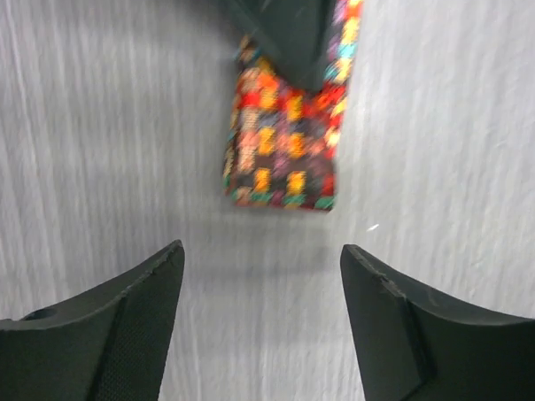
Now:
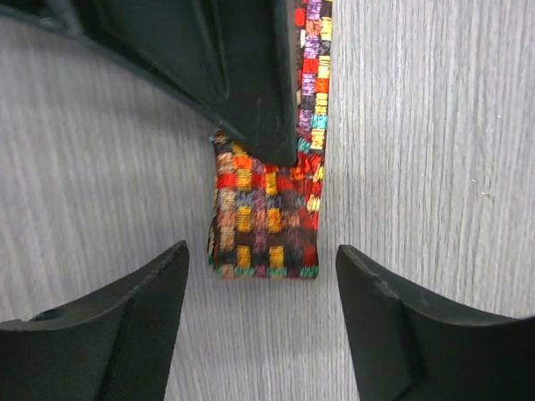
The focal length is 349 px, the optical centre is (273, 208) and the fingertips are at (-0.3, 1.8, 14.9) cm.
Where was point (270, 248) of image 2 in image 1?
[288, 174]
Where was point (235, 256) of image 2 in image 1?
[252, 179]
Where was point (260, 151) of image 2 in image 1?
[290, 70]
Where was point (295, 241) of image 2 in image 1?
[314, 169]
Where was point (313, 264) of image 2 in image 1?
[330, 194]
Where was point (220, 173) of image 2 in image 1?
[244, 92]
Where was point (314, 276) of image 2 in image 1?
[329, 208]
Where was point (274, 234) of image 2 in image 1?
[294, 159]
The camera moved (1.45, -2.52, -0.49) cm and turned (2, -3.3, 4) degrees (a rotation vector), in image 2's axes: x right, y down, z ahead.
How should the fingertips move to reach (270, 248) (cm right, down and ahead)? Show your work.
Match in image 1: (288, 174)
Lens distortion: small
Without the rotation = (288, 174) rotated by (-2, 3.3, -4) degrees = (306, 184)
Disparity in y = 184 - 248 = -64 px
Pixels from centre = 184 - 208 = -24 px
Depth = (focal length * move down - pixels from centre * move ahead) / disparity = (349 * (-2.52) - (-24) * (-0.49)) / (-64) = (-879.48 - 11.76) / (-64) = -891.24 / (-64) = 13.9 cm
Right of the camera = (x - centre x) * depth / focal length = (270 - 273) * 13.9 / 349 = -0.1 cm
Down from the camera = (y - centre y) * depth / focal length = (248 - 208) * 13.9 / 349 = 1.6 cm
Offset = (right, down, depth) - fingertips = (-0.1, 1.6, 13.9) - (-0.3, 1.8, 14.9) = (0.2, -0.2, -1.0) cm
Between the fingers? yes
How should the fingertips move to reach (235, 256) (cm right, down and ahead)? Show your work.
Match in image 1: (252, 179)
Lens distortion: small
Without the rotation = (252, 179) rotated by (-2, 3.3, -4) degrees = (271, 192)
Disparity in y = 192 - 256 = -64 px
Pixels from centre = 192 - 208 = -16 px
Depth = (focal length * move down - pixels from centre * move ahead) / disparity = (349 * (-2.52) - (-16) * (-0.49)) / (-64) = (-879.48 - 7.84) / (-64) = -887.32 / (-64) = 13.9 cm
Right of the camera = (x - centre x) * depth / focal length = (235 - 273) * 13.9 / 349 = -1.5 cm
Down from the camera = (y - centre y) * depth / focal length = (256 - 208) * 13.9 / 349 = 1.9 cm
Offset = (right, down, depth) - fingertips = (-1.5, 1.9, 13.9) - (-0.3, 1.8, 14.9) = (-1.2, 0.1, -1.0) cm
Between the fingers? yes
